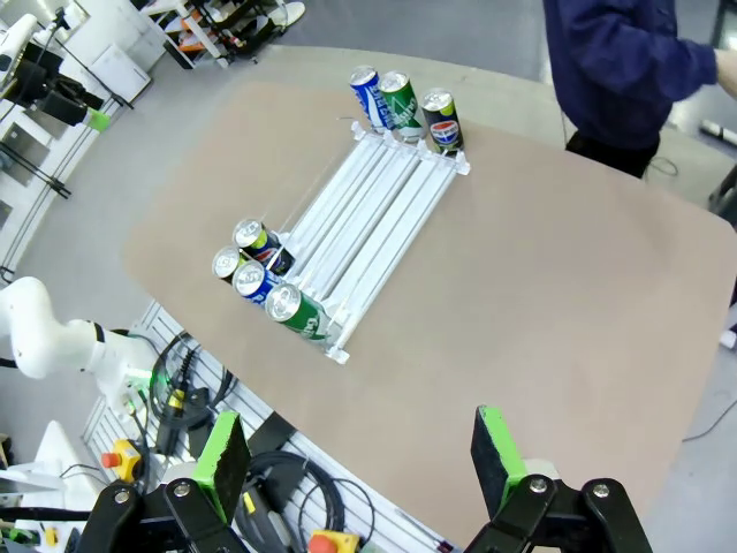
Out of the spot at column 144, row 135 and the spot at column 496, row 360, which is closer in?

Closer: the spot at column 496, row 360

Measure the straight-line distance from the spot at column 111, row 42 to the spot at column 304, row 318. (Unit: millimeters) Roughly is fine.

Best guess: 4165 millimeters.

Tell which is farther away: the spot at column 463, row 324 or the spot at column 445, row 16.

The spot at column 445, row 16 is the more distant one.

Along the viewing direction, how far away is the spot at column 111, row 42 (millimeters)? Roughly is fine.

It's 2972 millimeters away.

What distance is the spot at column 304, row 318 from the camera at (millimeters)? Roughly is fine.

531 millimeters.

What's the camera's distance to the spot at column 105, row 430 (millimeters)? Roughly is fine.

I'd say 936 millimeters.

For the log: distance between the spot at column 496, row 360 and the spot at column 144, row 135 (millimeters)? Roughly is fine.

3322 millimeters or so.

